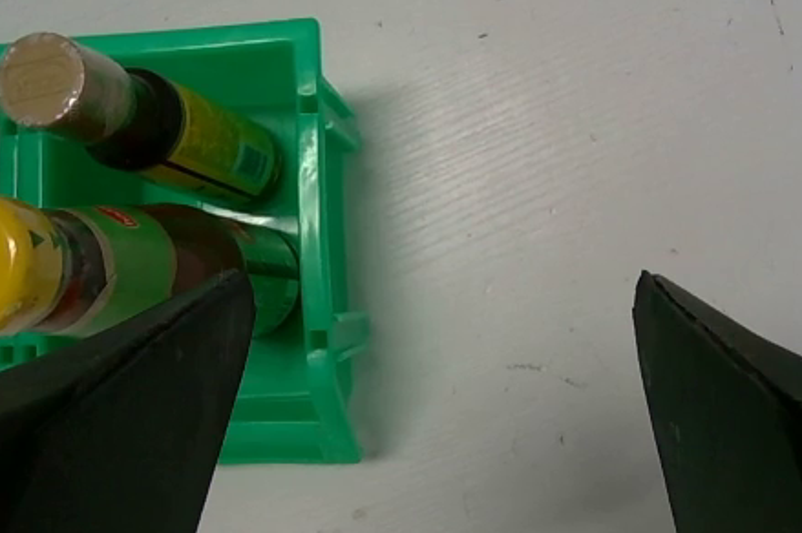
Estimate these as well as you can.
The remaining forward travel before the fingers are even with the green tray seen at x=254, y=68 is 15.0 cm.
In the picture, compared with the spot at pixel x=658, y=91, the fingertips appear lower.
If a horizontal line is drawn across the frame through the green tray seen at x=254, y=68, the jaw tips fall below it.
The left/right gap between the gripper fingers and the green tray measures 8.4 cm left.
